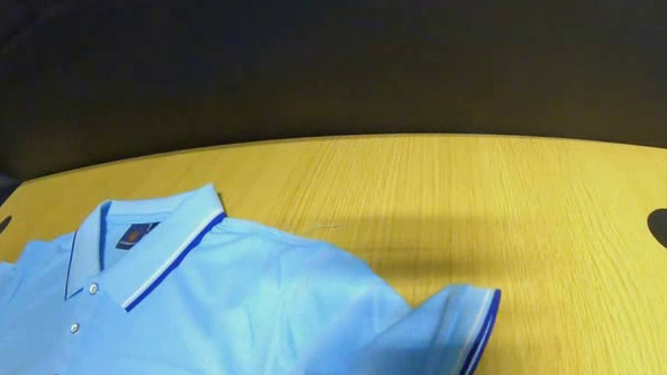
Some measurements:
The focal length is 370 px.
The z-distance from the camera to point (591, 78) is 221 millimetres.
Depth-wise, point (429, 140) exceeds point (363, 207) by 59 millimetres.
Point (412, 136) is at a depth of 319 millimetres.
